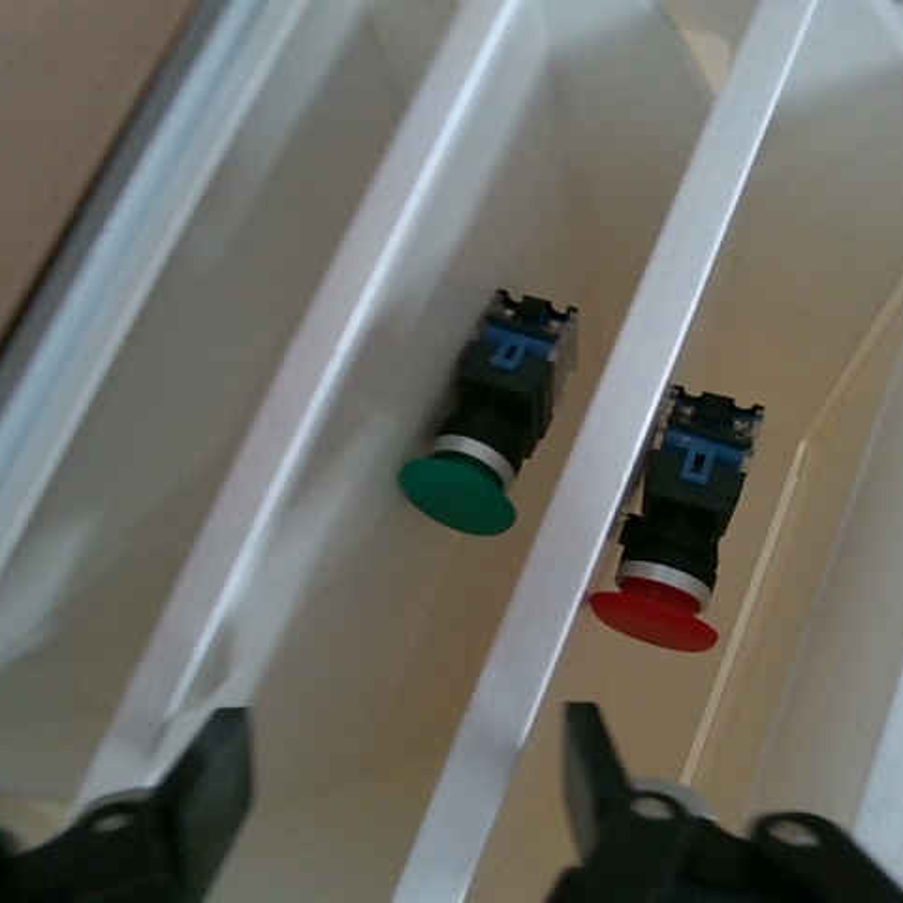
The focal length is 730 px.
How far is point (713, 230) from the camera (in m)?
0.150
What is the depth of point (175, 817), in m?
0.118
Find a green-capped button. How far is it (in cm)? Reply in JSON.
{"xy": [456, 490], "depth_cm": 21.7}
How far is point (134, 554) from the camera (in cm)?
21.3
